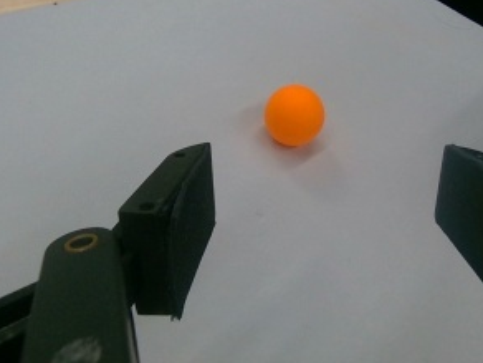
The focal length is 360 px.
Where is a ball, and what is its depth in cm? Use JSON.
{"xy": [295, 115], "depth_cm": 22.6}
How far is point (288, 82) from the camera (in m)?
0.29
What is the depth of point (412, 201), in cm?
24.3
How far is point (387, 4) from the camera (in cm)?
42.2
